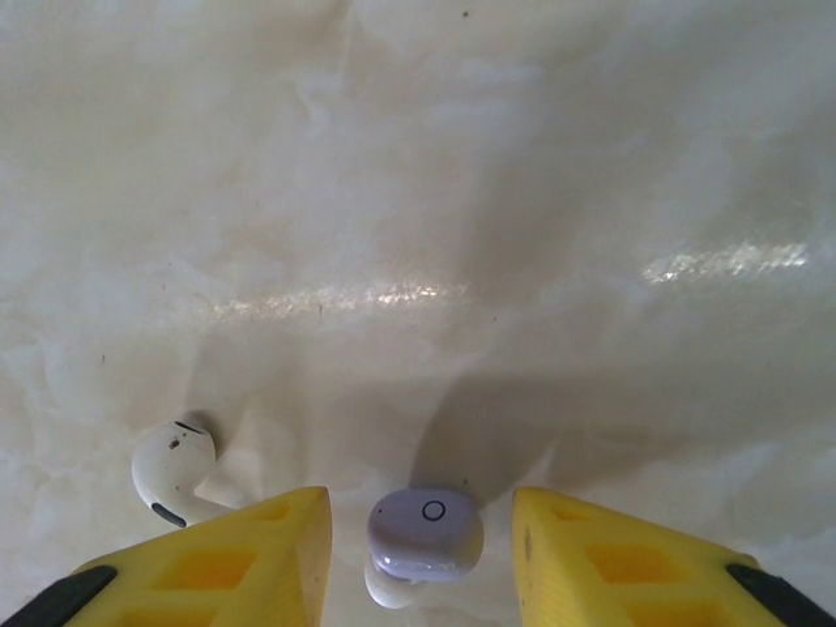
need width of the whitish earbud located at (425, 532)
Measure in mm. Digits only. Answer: 20
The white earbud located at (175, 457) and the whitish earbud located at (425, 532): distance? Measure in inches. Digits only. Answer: 2.1
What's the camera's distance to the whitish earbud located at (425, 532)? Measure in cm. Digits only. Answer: 9.0
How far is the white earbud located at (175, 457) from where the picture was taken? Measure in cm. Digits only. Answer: 10.2
